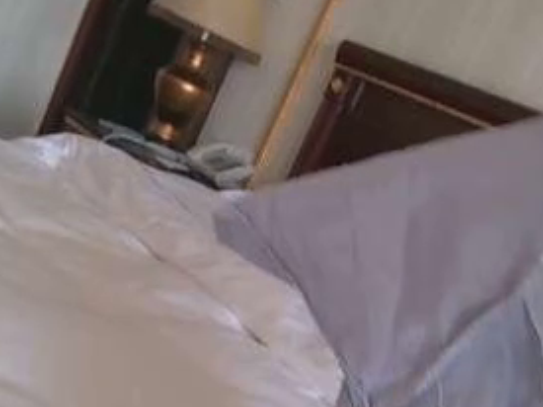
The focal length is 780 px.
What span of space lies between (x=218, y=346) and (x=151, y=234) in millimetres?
471

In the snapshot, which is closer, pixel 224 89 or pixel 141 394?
pixel 141 394

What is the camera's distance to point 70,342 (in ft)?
2.872

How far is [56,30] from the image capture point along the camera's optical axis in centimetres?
387.6

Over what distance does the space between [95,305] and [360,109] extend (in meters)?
1.640

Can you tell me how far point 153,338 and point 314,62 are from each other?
75.98 inches

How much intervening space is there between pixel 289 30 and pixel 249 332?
1895 millimetres

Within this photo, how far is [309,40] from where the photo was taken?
2806 millimetres

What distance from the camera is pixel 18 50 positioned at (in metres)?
3.796

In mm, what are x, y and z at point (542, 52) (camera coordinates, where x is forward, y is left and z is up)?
(2198, -754, 417)

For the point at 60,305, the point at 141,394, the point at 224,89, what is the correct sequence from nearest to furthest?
the point at 141,394
the point at 60,305
the point at 224,89

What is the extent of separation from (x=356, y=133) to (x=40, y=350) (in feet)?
5.904

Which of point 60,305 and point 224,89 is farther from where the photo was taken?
point 224,89

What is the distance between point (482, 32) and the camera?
2.341 metres

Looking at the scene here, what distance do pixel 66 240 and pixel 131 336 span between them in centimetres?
34.4

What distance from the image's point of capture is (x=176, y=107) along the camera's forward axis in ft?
9.291

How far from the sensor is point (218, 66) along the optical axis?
3044 millimetres

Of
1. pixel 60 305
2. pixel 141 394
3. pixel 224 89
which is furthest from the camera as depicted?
pixel 224 89

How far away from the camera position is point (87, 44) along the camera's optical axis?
3882mm

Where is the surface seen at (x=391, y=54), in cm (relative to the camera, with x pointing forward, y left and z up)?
(255.2, -38.9, 47.6)

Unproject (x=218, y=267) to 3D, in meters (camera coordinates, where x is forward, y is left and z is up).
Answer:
(1.350, 0.092, -0.113)

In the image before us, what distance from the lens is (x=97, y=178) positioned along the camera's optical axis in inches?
67.83
